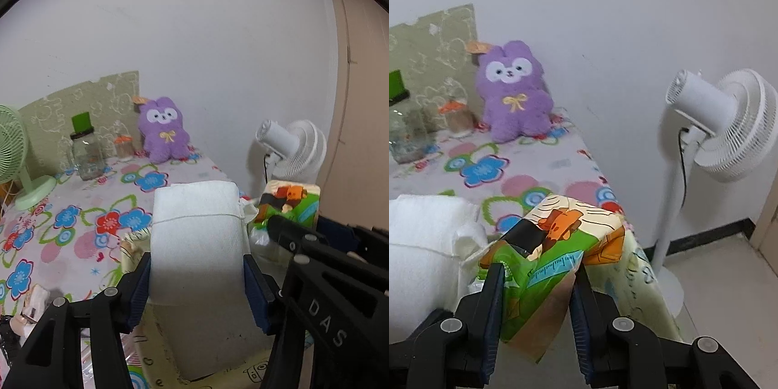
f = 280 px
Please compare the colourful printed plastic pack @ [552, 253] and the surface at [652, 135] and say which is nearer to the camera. the colourful printed plastic pack @ [552, 253]
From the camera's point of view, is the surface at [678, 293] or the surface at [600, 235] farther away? the surface at [678, 293]
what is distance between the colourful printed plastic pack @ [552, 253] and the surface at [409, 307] 7.0 centimetres
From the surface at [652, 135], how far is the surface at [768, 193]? 71.3 centimetres
